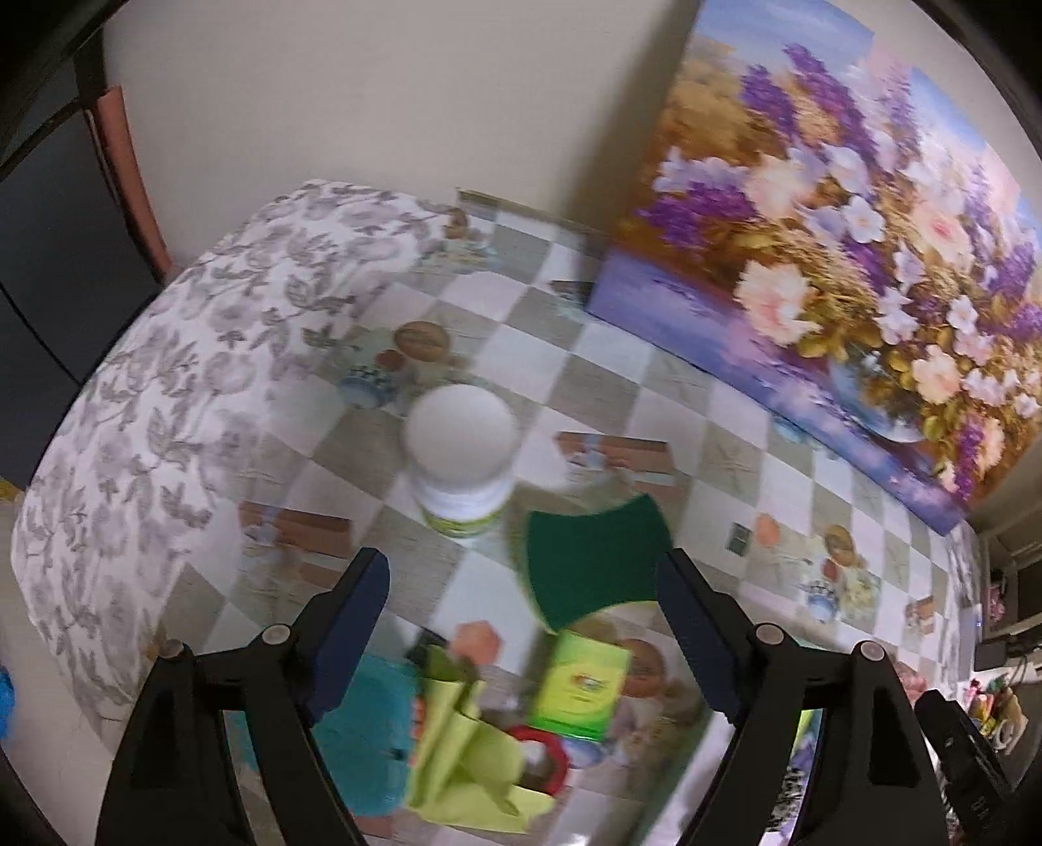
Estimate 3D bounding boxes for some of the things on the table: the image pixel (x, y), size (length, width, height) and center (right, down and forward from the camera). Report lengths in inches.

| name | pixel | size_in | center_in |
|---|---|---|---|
| white plastic bottle | [461, 441] | [2.2, 2.0, 4.0] | [-1.3, 1.3, 8.6] |

